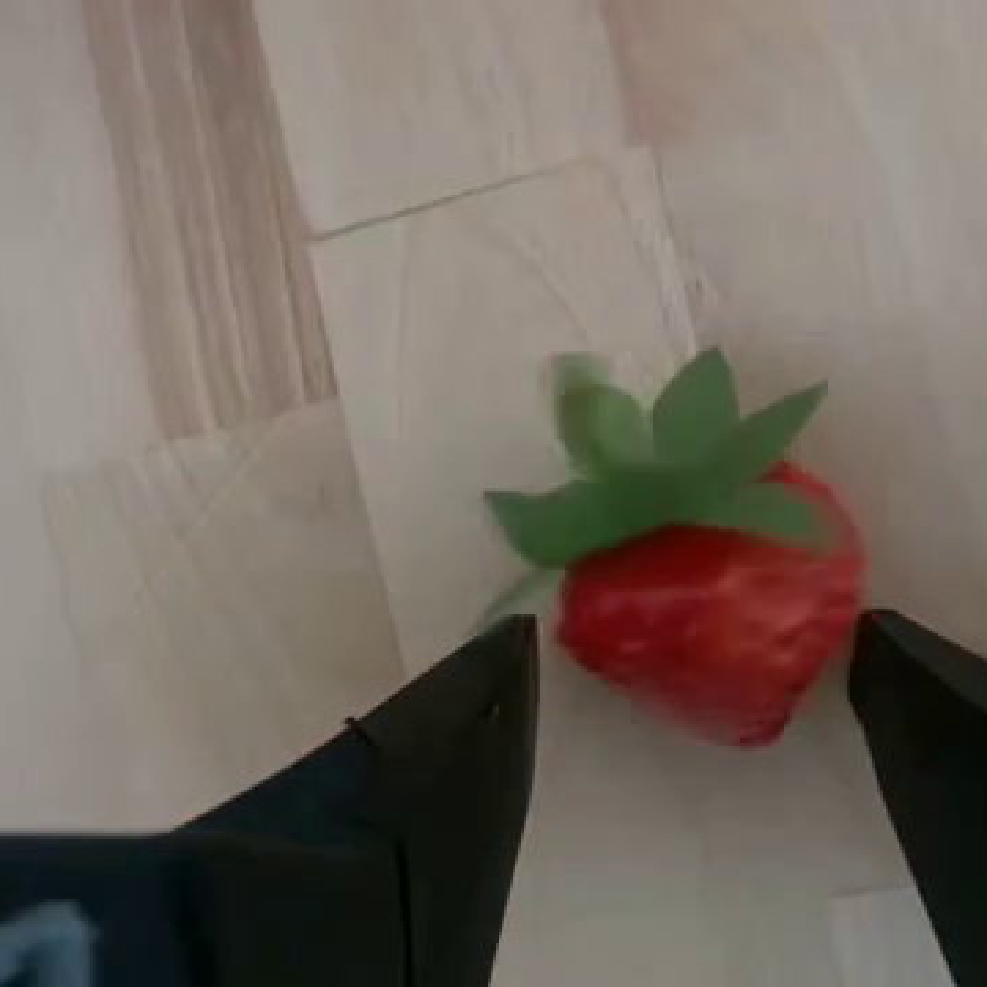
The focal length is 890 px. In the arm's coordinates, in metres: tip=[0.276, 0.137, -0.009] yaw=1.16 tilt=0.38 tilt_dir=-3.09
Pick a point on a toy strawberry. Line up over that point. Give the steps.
Toy strawberry: pixel (708, 596)
Where the gripper would land: (697, 648)
Offset right in the picture ≈ 0.002 m
Offset up in the picture ≈ 0.007 m
Picture right, in the arm's axes = (cos(yaw), sin(yaw)) = (cos(1.16), sin(1.16)) = (0.399, 0.917)
Picture up, in the arm's axes = (-sin(yaw), cos(yaw)) = (-0.917, 0.399)
Move = offset right × picture right + offset up × picture up = 0.002 × (0.399, 0.917) + 0.007 × (-0.917, 0.399) = (-0.006, 0.005) m
Goal = tip + move = (0.276, 0.137) + (-0.006, 0.005) = (0.270, 0.142) m
Length of the move = √((-0.006)² + 0.005²) = 0.008 m
Lined up to begin with (within 0.02 m)? 0.008 < 0.02, so yes
